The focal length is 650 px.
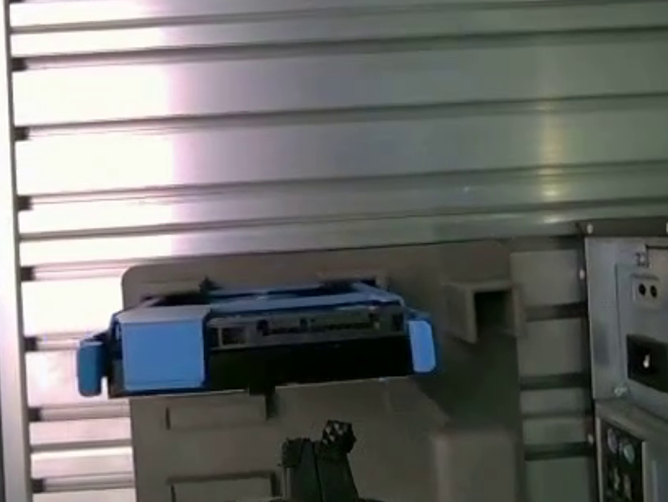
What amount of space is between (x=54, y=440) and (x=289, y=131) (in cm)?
22.0

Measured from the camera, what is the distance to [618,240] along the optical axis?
0.365 m

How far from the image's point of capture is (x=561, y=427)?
387 mm

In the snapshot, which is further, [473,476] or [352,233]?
[352,233]

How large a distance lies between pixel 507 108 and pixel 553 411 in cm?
17.7

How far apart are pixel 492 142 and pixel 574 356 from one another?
0.131m

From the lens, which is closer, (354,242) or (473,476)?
(473,476)

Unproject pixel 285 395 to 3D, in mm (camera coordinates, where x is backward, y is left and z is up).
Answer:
(-361, 27, -80)

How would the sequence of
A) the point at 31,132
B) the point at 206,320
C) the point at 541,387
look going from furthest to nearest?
the point at 541,387
the point at 31,132
the point at 206,320

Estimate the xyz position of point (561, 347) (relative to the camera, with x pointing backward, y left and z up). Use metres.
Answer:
(-0.386, -0.130, -0.055)

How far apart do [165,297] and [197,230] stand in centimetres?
4.9

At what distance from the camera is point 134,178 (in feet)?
1.170

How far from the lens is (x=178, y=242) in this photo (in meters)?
0.360

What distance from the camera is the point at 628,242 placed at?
357 mm

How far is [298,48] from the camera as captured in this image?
14.36 inches

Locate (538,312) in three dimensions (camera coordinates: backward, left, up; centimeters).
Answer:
(-38.4, -11.7, -3.5)

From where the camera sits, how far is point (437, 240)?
1.235ft

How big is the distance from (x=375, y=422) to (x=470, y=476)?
141 mm

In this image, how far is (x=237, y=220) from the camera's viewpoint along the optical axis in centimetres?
36.4

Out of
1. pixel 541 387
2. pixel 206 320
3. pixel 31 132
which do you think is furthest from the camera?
pixel 541 387

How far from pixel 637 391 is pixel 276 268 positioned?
0.202 m

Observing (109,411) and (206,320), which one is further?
(109,411)

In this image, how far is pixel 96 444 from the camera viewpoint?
35.8 centimetres
